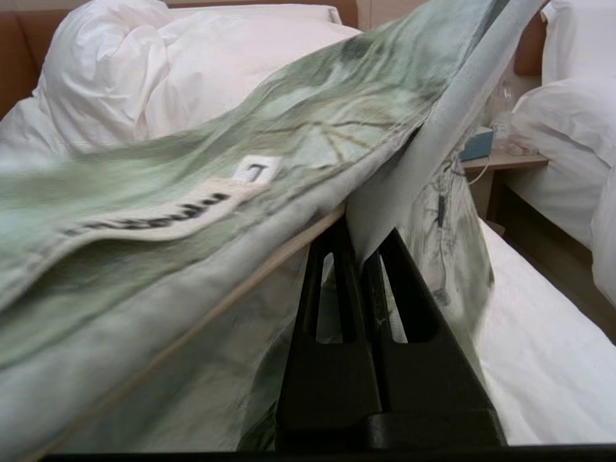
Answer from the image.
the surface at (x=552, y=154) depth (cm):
129
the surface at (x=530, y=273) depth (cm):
72
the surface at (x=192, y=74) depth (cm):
75
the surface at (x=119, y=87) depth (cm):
73
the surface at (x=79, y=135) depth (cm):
78
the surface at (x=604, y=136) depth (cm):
106
